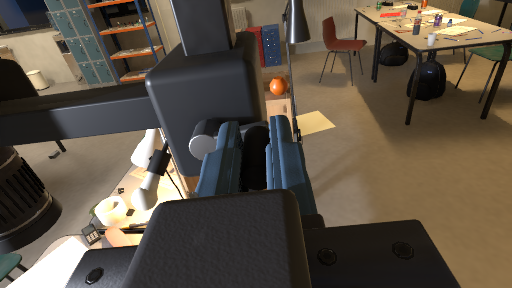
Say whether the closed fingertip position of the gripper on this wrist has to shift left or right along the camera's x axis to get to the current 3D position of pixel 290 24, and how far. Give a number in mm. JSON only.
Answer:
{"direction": "right", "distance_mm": 125}

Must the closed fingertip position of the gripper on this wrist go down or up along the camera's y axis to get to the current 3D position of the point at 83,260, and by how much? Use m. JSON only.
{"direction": "down", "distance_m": 0.036}

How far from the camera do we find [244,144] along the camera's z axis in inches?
5.89

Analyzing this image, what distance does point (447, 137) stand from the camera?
2.368m

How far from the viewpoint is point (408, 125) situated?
260.8cm

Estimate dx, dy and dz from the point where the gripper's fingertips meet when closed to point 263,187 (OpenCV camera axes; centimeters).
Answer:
(0.3, 2.6, -2.3)

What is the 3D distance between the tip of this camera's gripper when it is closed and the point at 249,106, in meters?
0.030

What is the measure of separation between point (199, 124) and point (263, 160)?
66 millimetres

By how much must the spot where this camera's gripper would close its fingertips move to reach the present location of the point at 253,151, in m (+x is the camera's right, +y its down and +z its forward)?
(-0.002, 0.007, -0.022)

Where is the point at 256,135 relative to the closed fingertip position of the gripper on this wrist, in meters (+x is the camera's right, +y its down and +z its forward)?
(-0.001, -0.001, -0.009)

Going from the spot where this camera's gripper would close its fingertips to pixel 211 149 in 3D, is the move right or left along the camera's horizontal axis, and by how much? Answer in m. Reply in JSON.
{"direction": "left", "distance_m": 0.029}

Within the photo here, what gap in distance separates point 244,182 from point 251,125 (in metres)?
0.043

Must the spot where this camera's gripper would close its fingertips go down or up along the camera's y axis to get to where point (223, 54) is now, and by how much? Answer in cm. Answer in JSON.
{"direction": "up", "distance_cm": 5.7}

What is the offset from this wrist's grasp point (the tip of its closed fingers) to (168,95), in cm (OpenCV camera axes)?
(-5.8, -2.8, 1.6)

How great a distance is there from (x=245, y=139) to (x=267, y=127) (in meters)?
0.017

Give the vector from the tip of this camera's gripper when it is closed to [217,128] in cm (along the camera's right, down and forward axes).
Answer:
(-2.6, -0.7, 1.7)

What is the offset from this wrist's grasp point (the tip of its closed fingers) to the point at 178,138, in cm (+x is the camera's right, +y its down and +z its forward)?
(-5.7, -0.1, 3.5)

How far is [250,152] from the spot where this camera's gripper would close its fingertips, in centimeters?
2.3

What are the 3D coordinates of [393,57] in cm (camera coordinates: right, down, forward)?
(199.3, -125.4, 385.0)

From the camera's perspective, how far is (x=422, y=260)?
6.0cm
